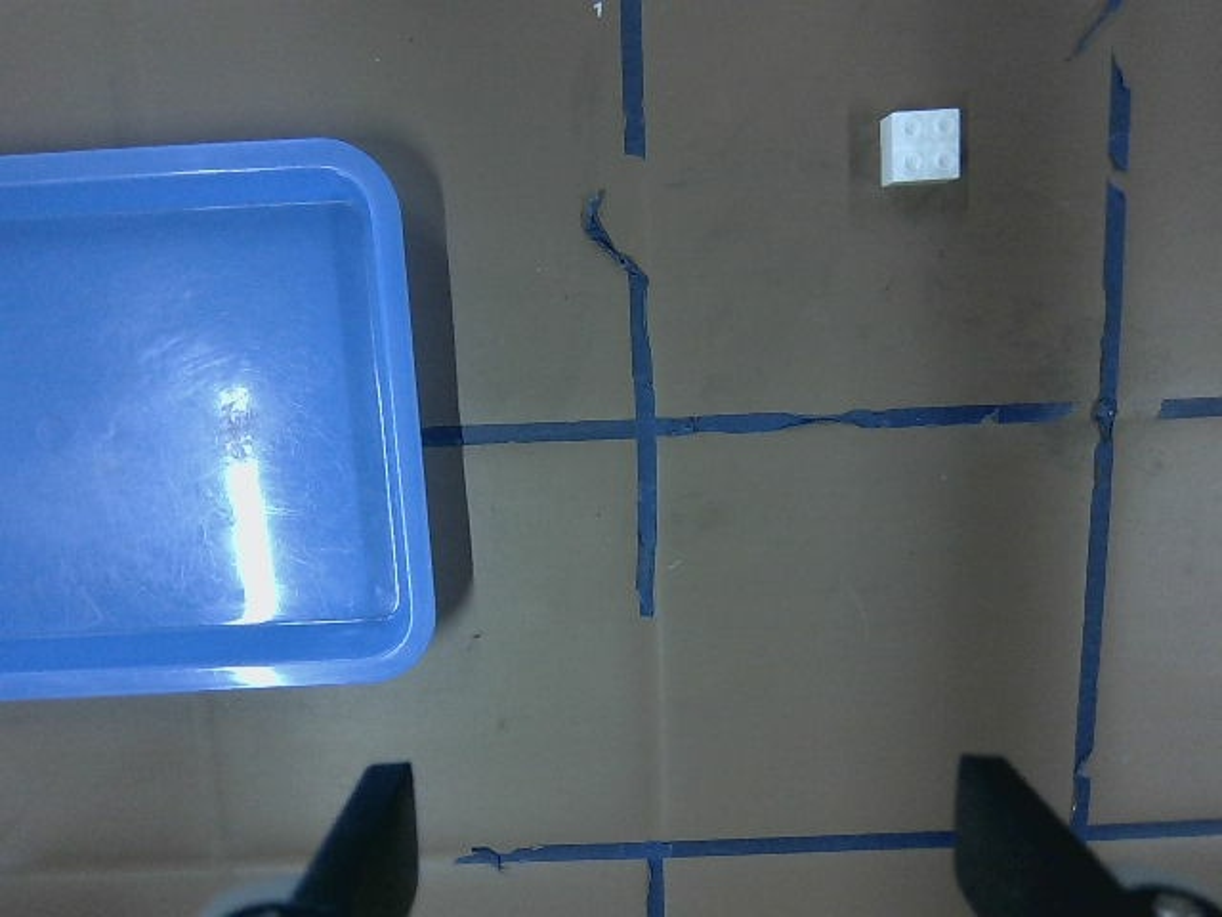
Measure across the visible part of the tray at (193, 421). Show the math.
True size ≈ 26.4 cm
Edges: (192, 146), (220, 690)
Apparent size = √((220 - 192)² + (690 - 146)²) = 545 px
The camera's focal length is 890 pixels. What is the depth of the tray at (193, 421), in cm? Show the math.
Depth = focal length · true size / apparent size = 890 · 26.4 / 545 = 43.1 cm
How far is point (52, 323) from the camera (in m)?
0.45
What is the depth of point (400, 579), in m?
0.47
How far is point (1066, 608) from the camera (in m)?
0.47
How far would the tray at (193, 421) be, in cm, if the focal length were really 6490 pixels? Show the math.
Depth = focal length · true size / apparent size = 6490 · 26.4 / 545 = 314.4 cm
